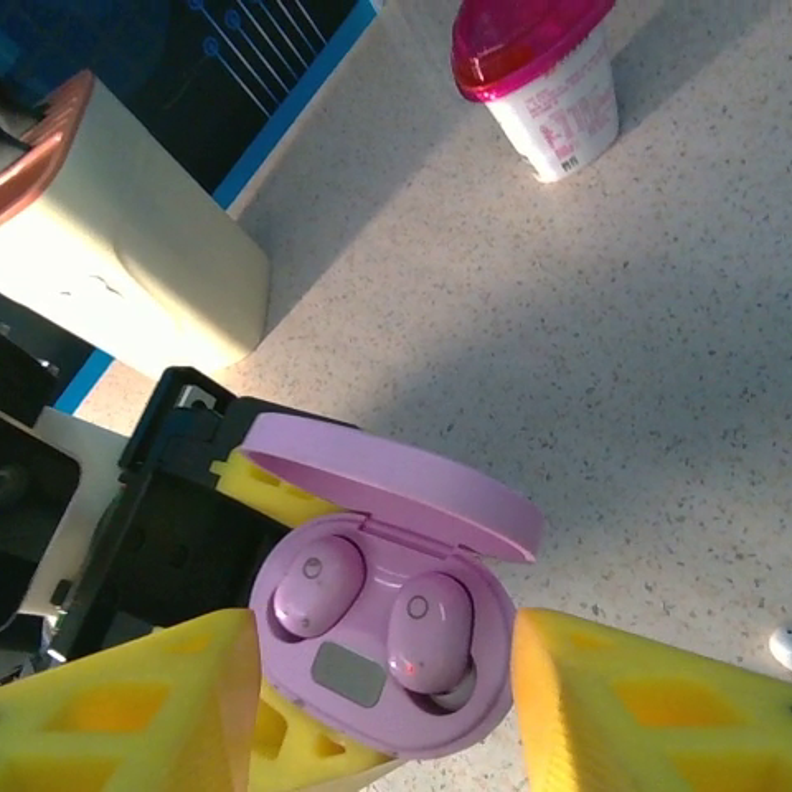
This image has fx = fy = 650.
<question>How should the gripper move sideways to line up with the purple earbud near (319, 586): to the left or to the right?</question>
<answer>left</answer>
<question>Does the straight-line distance between the gripper's fingertips and the pink oval charging case near (390, 487) exceed 0.01 metres?</question>
<answer>yep</answer>
